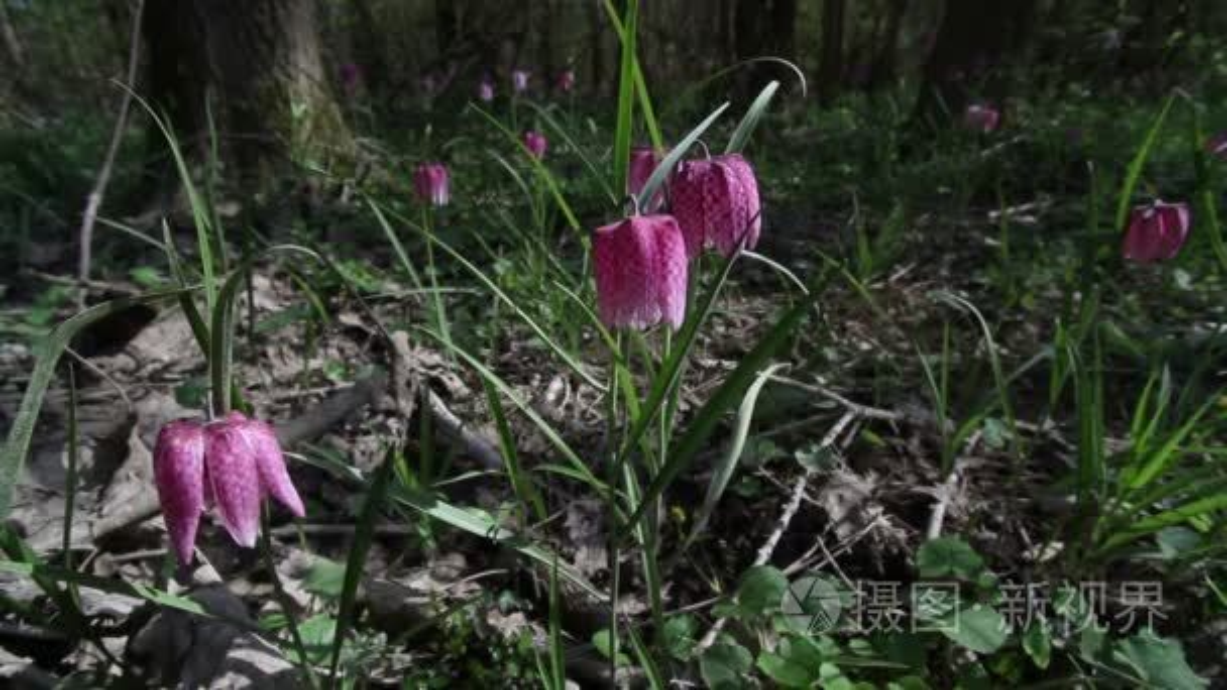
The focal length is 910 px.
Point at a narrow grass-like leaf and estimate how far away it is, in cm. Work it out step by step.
Location: (455, 517)
Edges: (297, 456), (608, 598)
Size in the image = sqrt((608 - 297)**2 + (598 - 456)**2) = 342 px
True size ~ 11.8 cm
Depth = focal length * true size / size in the image = 910 * 11.8 / 342 = 31.4 cm
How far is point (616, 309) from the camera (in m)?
0.329
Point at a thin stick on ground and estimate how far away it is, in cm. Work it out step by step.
Location: (782, 521)
Edges: (701, 650), (850, 410)
Size in the image = sqrt((850 - 701)**2 + (650 - 410)**2) = 282 px
True size ~ 13.6 cm
Depth = focal length * true size / size in the image = 910 * 13.6 / 282 = 43.9 cm
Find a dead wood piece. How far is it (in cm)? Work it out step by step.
Location: (440, 408)
Edges: (392, 333), (493, 469)
Size in the image = sqrt((493 - 392)**2 + (469 - 333)**2) = 169 px
True size ~ 9.1 cm
Depth = focal length * true size / size in the image = 910 * 9.1 / 169 = 49.0 cm
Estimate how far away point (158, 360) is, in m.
0.627
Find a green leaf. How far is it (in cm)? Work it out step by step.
Location: (360, 553)
Edges: (329, 676), (390, 450)
Size in the image = sqrt((390 - 329)**2 + (676 - 450)**2) = 234 px
True size ~ 7.1 cm
Depth = focal length * true size / size in the image = 910 * 7.1 / 234 = 27.6 cm
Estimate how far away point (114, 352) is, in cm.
63.1
